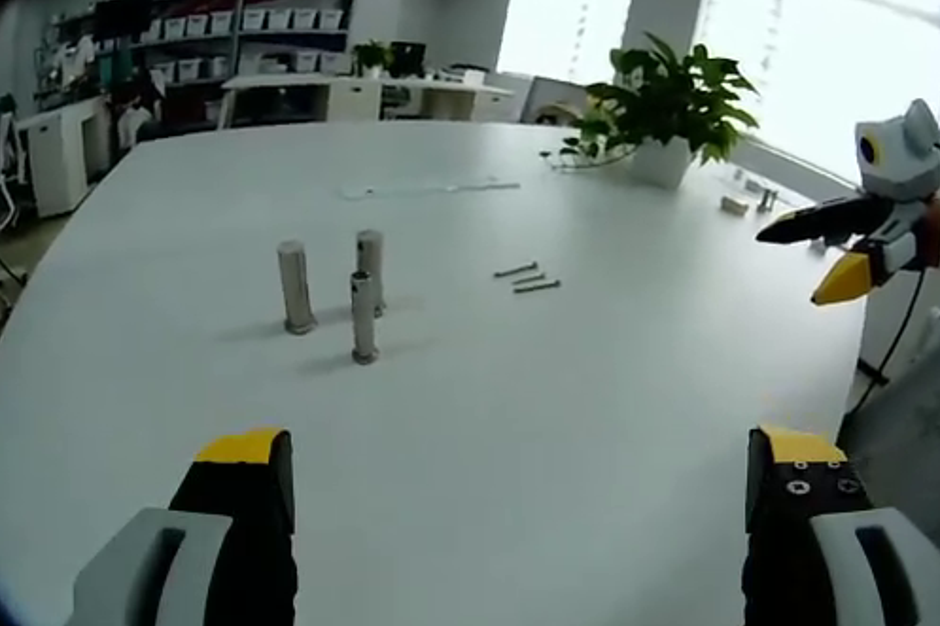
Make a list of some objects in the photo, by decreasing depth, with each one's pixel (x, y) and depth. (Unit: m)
1. white storage bin: [305, 61], 4.134 m
2. white storage bin: [303, 19], 3.880 m
3. white storage bin: [278, 19], 3.675 m
4. white storage bin: [252, 19], 3.489 m
5. white storage bin: [220, 21], 3.246 m
6. green potted plant: [371, 57], 2.942 m
7. white desk: [345, 97], 2.580 m
8. green potted plant: [664, 108], 0.813 m
9. metal cylindrical pin: [369, 243], 0.265 m
10. metal cylindrical pin: [299, 318], 0.253 m
11. metal cylindrical pin: [362, 286], 0.223 m

